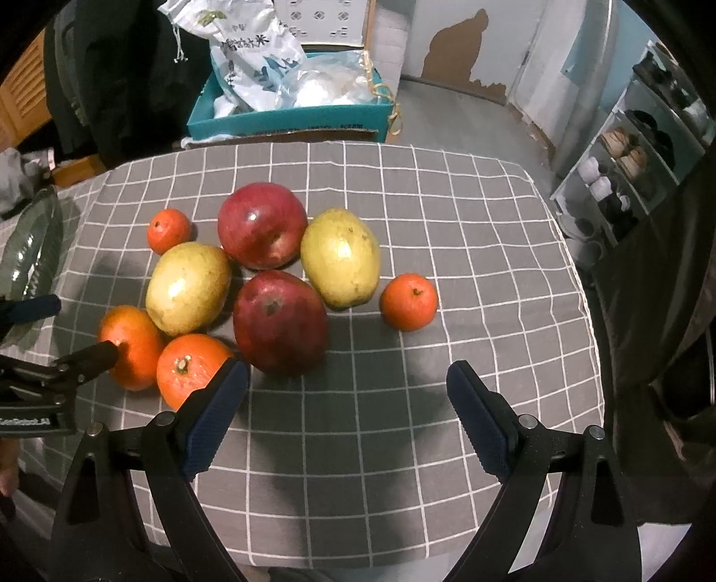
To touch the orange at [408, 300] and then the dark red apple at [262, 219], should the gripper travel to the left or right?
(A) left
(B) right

(A)

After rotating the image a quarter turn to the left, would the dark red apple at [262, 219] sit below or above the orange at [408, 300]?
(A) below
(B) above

(A)

